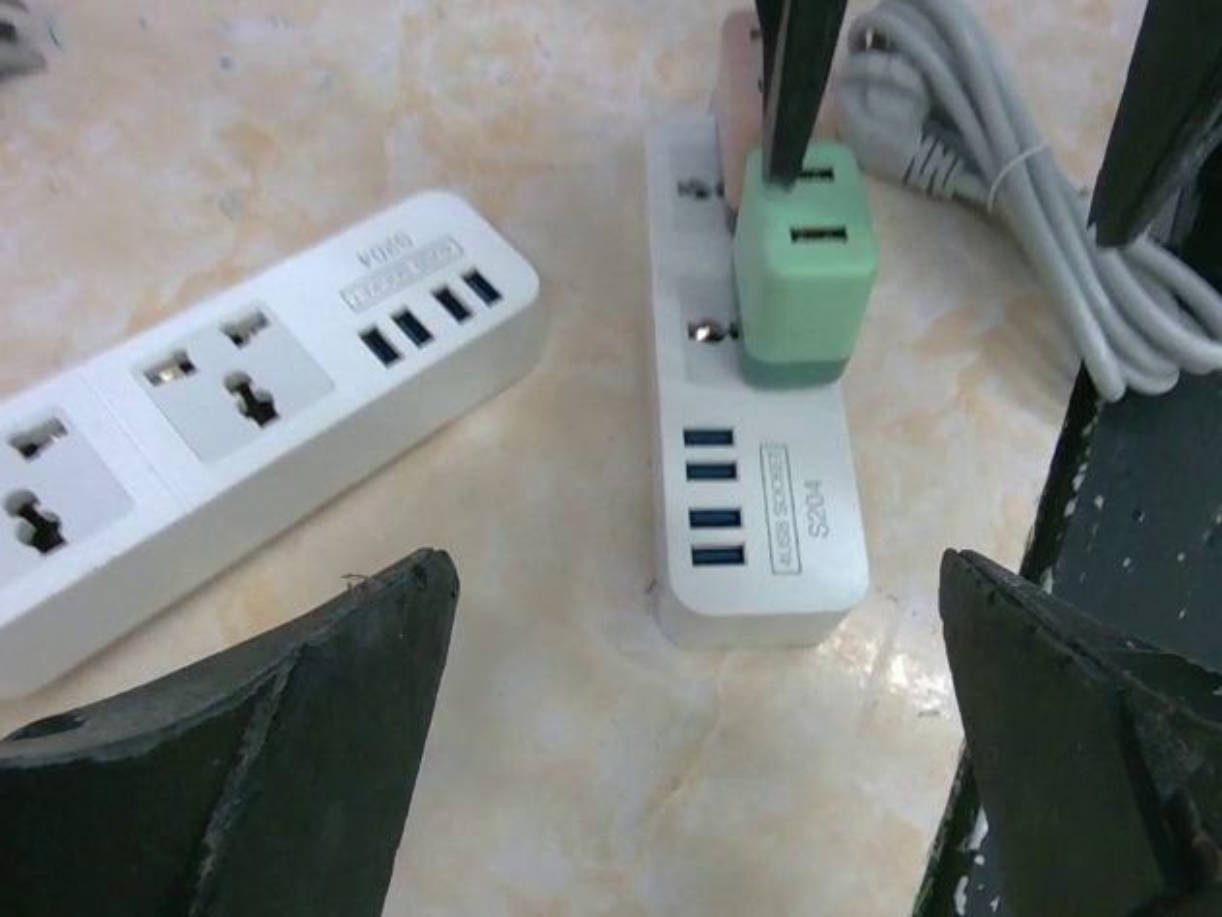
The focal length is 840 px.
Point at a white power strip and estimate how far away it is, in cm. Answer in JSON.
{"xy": [51, 521], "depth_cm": 17.7}
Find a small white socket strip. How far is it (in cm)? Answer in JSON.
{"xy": [762, 552], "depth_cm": 19.8}
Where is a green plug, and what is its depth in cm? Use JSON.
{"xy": [803, 240], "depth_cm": 18.4}
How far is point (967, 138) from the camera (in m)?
0.271
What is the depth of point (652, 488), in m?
0.222
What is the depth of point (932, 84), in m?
0.273
